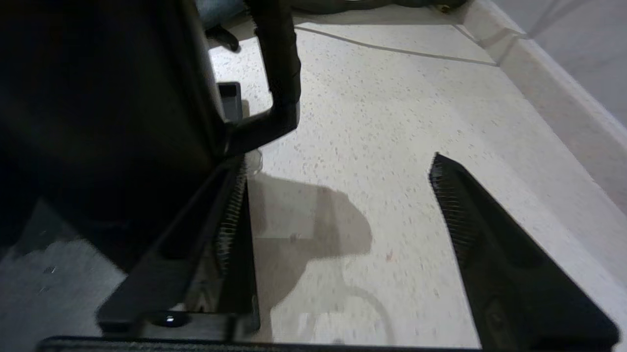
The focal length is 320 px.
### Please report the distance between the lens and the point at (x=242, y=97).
338 millimeters

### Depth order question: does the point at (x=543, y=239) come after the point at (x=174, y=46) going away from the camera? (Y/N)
Y

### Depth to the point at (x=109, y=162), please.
165 millimeters

